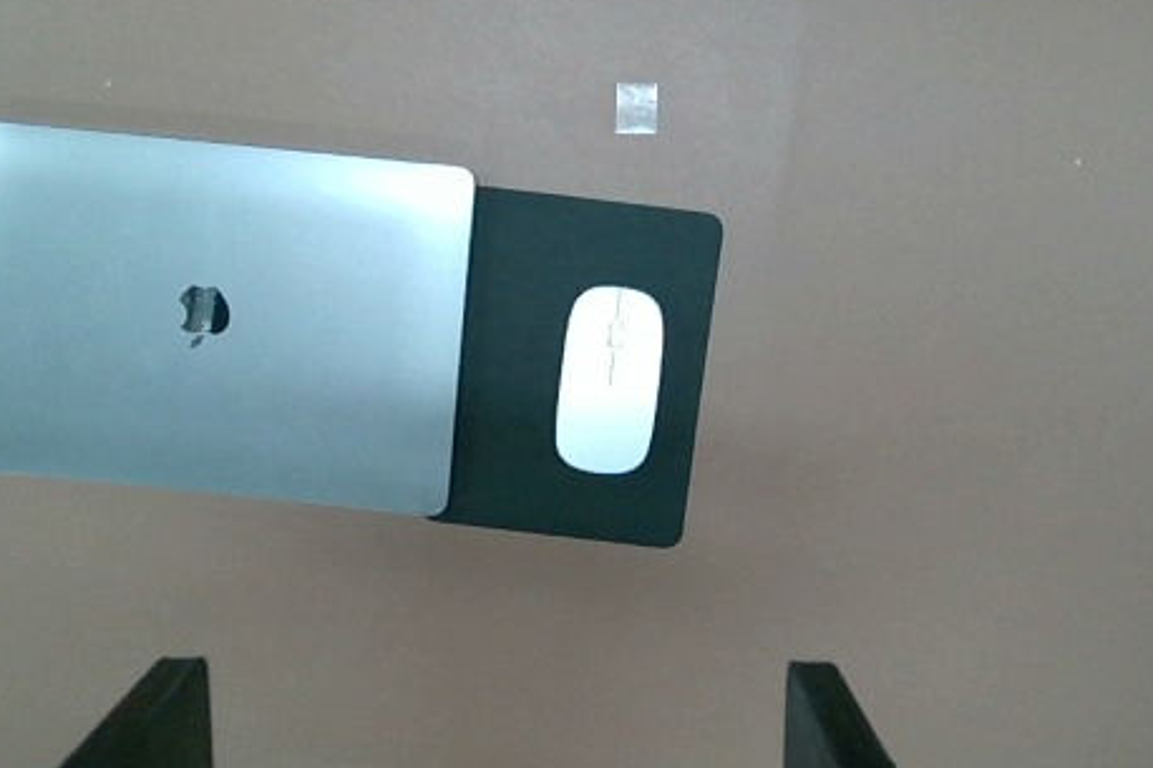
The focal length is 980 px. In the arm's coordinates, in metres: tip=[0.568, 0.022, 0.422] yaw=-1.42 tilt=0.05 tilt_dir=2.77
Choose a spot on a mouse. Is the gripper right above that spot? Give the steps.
Mouse: pixel (607, 384)
Where the gripper would land: (561, 328)
Gap right in the image ≈ 0.027 m
Gap up in the image ≈ -0.034 m
Image right, in the arm's axes = (cos(yaw), sin(yaw)) = (cos(-1.42), sin(-1.42)) = (0.150, -0.989)
Image up, in the arm's axes = (-sin(yaw), cos(yaw)) = (0.989, 0.150)
Move = gap right × image right + gap up × image up = 0.027 × (0.150, -0.989) + (-0.034) × (0.989, 0.150) = (-0.030, -0.032) m
Goal = tip + move = (0.568, 0.022) + (-0.030, -0.032) = (0.538, -0.010) m
Length of the move = √((-0.030)² + (-0.032)²) = 0.044 m
Lined up (within 0.02 m)? 0.044 ≥ 0.02, so no
